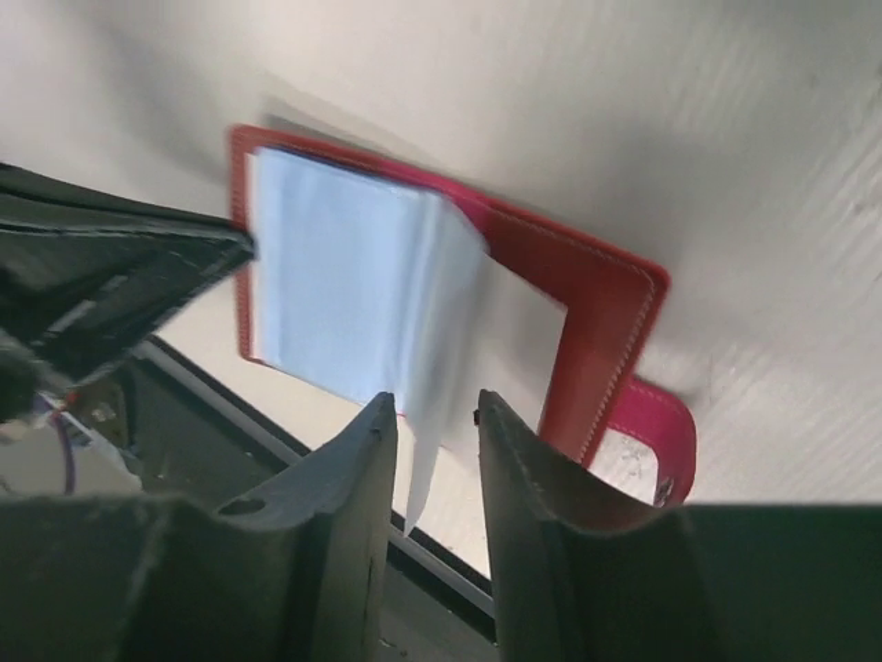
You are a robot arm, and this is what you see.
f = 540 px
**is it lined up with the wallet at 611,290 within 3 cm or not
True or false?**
false

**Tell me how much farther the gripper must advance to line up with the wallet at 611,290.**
3.3 cm

